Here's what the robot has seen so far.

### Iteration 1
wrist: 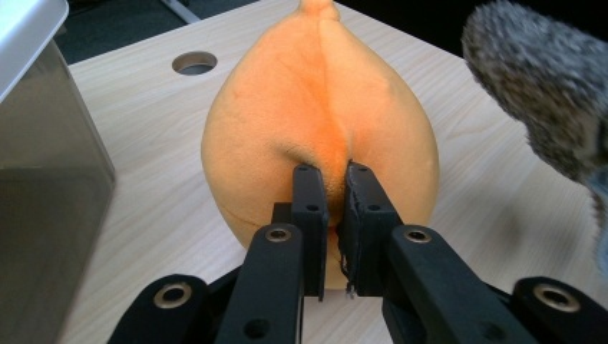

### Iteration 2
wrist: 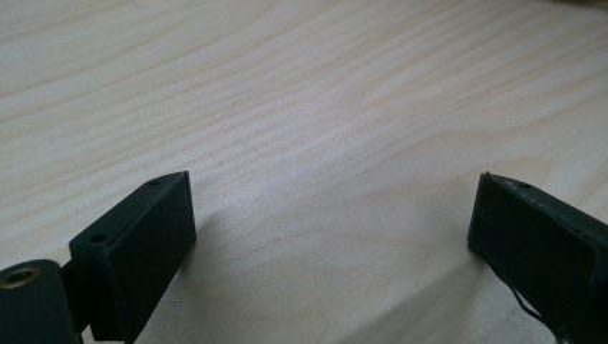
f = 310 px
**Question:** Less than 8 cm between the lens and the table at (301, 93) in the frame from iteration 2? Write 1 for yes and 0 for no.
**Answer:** 0

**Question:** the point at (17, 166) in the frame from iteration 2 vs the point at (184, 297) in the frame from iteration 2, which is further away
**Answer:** point at (17, 166) in the frame from iteration 2

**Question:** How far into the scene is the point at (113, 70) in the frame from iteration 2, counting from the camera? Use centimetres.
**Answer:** 13.4

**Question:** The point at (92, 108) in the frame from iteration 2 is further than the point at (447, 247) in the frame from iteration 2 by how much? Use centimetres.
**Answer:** 2.7

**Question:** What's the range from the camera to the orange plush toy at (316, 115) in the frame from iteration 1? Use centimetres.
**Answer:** 10.7

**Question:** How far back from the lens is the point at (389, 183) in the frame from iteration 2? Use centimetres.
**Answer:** 11.0

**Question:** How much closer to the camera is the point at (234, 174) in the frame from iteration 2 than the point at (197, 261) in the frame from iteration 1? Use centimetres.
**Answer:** 9.0

